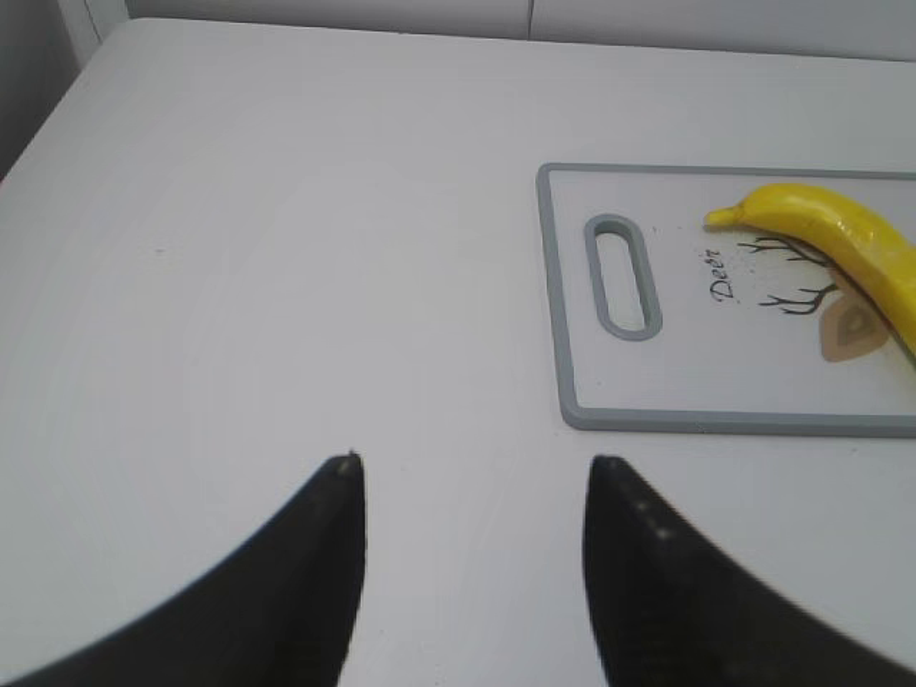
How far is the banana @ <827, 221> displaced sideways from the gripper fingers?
Right: 9.1in
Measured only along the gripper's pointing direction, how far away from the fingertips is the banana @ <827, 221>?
About 13.7in
